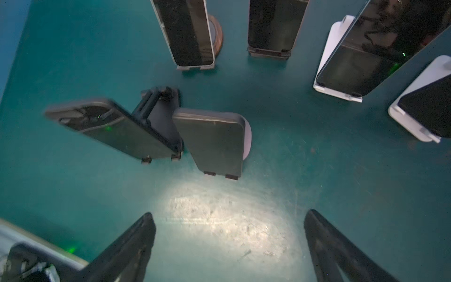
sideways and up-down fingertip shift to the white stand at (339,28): 6.9 inches to the right, 4.6 inches up
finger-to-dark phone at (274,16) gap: 9.3 inches
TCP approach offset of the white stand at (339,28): 9.0 inches
